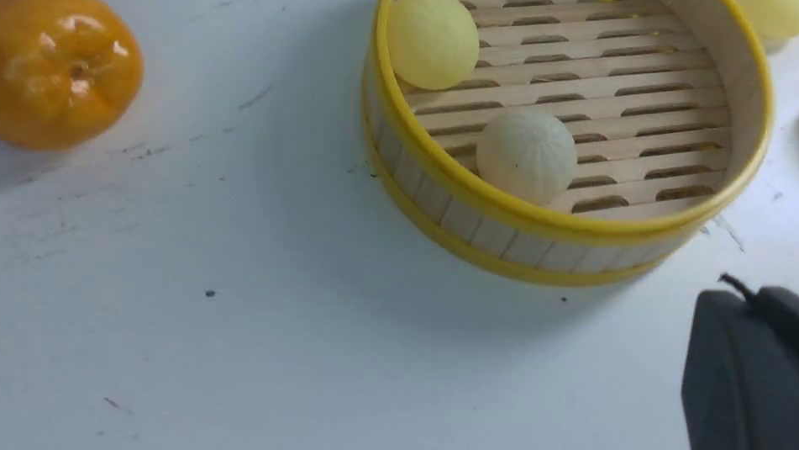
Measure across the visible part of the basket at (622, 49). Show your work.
Physical size ~ 21.1 cm
Opposite edges: (371, 48), (768, 143)
Size in pixels = sqrt((768 - 371)**2 + (143 - 48)**2) = 408 px
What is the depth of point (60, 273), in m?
0.357
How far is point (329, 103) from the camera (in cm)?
43.4
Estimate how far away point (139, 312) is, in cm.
35.5
